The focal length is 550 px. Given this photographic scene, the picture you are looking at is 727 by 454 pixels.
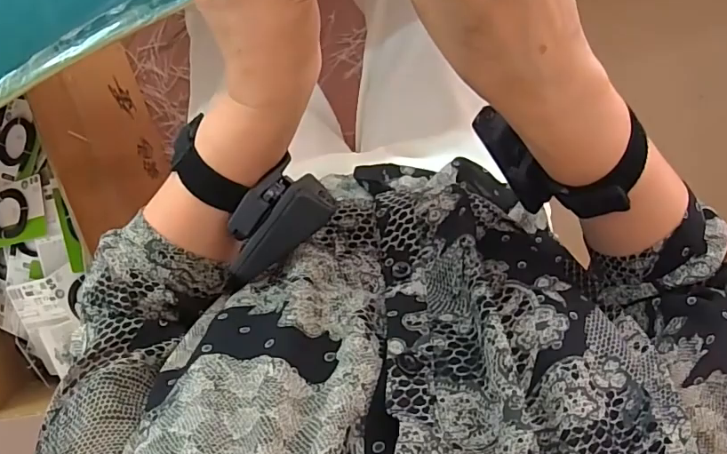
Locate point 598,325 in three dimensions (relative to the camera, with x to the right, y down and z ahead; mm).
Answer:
(124, 49, 263)

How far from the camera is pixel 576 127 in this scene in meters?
0.236

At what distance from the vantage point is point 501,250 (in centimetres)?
32.1

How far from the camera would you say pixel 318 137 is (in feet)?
1.842

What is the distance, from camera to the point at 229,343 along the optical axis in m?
0.264

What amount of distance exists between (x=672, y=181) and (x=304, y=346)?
0.230m

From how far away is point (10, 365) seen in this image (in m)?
0.766

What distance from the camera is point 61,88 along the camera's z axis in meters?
0.718

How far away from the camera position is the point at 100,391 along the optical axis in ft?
0.858

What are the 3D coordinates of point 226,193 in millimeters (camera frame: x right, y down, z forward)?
(-77, -19, 303)

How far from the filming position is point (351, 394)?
0.229 m

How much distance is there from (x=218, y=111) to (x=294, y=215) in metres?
0.071

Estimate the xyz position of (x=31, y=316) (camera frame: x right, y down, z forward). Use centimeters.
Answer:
(-52.4, 14.7, 75.0)

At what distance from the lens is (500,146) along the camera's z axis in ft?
0.993

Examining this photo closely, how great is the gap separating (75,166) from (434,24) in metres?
0.626
